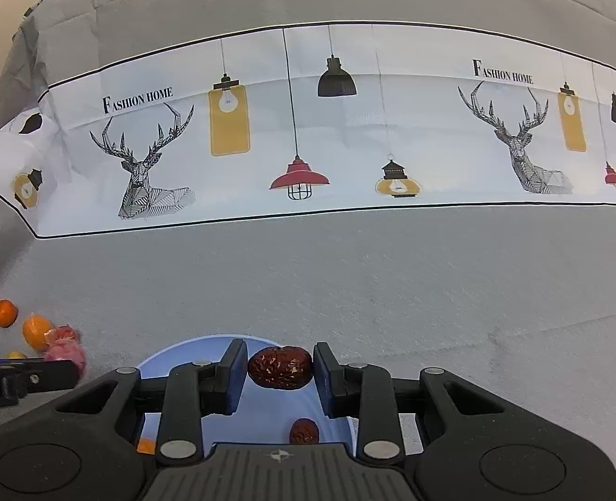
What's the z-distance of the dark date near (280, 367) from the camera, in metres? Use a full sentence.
Relative to the camera, the dark date near (280, 367) sits at a depth of 0.127m.

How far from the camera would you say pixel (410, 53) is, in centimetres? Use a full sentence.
The camera is separated from pixel (410, 53) by 46.6cm.

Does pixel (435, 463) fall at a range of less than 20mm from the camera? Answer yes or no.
no

